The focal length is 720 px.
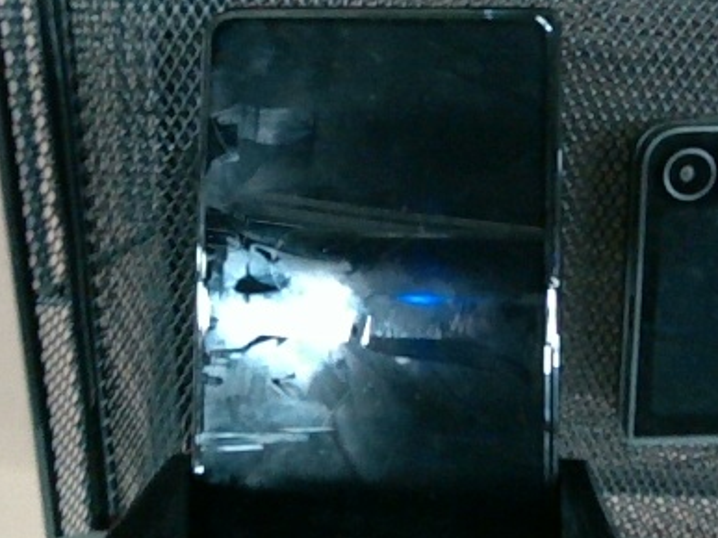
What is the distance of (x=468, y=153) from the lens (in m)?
0.143

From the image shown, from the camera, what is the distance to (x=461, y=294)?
0.145 metres

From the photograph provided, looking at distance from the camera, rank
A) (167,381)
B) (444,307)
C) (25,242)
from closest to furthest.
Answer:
(444,307) → (25,242) → (167,381)

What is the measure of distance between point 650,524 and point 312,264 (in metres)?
0.189

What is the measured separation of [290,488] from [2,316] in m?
0.247

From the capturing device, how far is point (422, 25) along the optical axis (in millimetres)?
143

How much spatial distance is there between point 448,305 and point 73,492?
0.116 m

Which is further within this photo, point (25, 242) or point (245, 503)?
point (25, 242)

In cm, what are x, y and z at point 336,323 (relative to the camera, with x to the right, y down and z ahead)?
(-0.4, 1.1, 14.9)

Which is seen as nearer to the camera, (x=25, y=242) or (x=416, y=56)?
(x=416, y=56)

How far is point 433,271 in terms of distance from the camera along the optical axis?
0.146 m

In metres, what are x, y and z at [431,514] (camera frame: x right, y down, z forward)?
(0.015, 0.049, 0.146)

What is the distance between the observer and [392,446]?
147 millimetres

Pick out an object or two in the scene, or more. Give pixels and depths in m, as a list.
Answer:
- long slim black phone (373, 243): 0.147 m

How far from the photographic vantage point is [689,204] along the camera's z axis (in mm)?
163

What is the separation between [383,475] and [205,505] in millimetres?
37

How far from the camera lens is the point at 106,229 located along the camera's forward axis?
8.03 inches

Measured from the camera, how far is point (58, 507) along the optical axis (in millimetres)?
193
